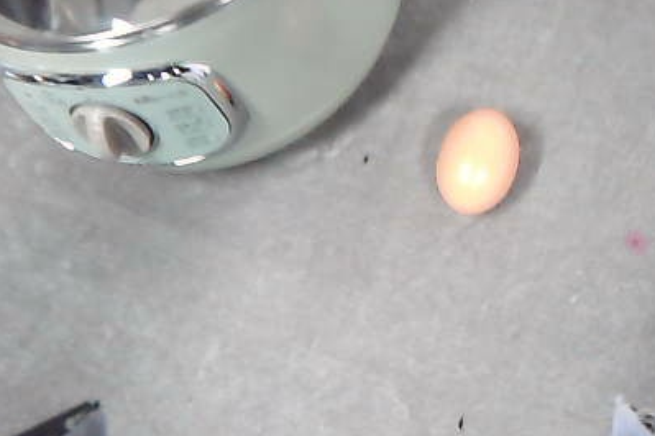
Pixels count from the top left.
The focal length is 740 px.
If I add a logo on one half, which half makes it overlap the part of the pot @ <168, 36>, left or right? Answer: left
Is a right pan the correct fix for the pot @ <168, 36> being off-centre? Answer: no
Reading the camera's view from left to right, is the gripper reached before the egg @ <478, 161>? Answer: yes
